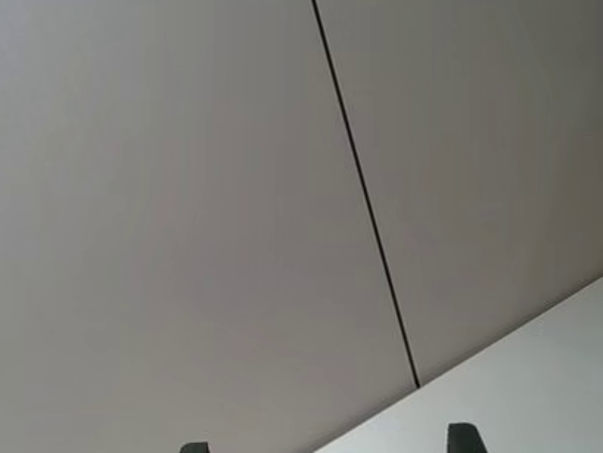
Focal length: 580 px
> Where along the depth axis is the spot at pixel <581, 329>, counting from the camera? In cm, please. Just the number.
60.9
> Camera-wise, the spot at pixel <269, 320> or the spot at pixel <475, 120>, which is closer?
spot at pixel <269, 320>
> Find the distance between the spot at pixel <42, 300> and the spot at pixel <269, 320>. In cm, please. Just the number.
18.7
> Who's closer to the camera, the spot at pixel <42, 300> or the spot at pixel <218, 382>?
spot at pixel <42, 300>
